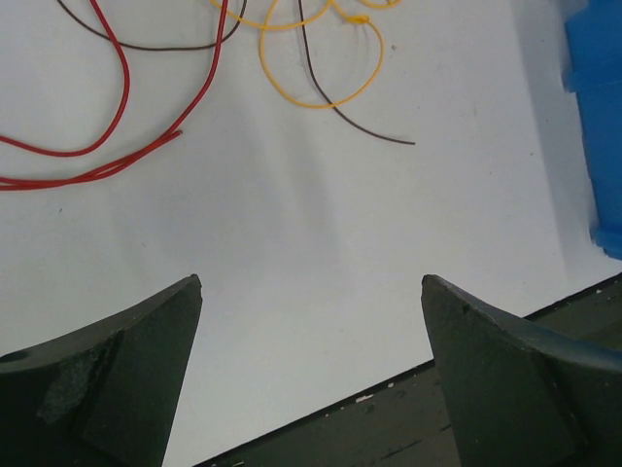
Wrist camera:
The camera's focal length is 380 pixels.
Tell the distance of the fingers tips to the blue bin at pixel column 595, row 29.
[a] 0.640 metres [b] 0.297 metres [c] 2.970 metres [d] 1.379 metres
b

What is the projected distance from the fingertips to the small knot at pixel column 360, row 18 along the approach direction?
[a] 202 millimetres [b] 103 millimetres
a

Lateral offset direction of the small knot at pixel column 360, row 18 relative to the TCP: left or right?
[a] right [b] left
a

